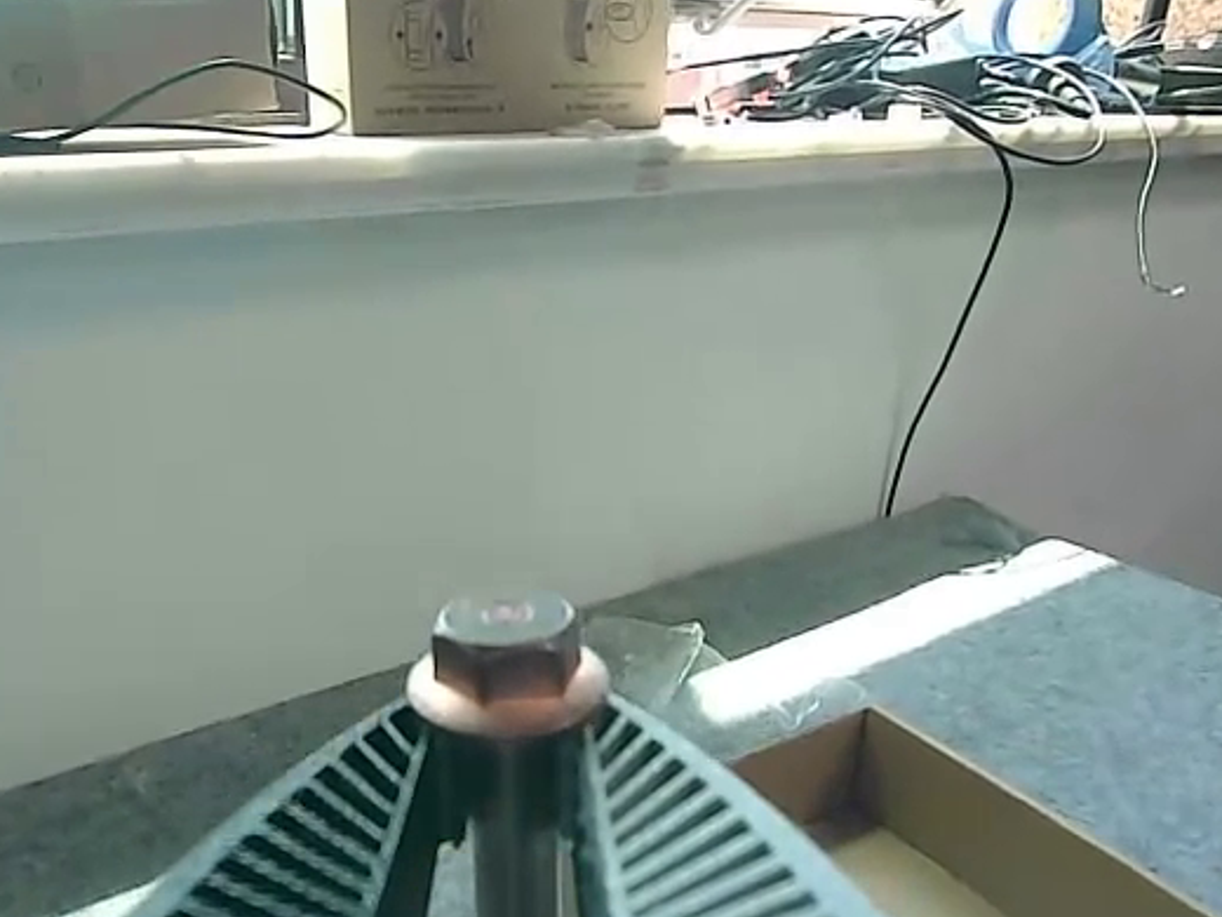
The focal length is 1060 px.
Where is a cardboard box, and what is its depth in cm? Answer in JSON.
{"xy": [424, 50], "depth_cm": 50.5}
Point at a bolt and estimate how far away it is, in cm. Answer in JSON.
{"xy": [501, 650], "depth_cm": 10.2}
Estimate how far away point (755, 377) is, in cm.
65.4
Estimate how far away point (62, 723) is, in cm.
48.8
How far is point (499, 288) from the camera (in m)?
0.534
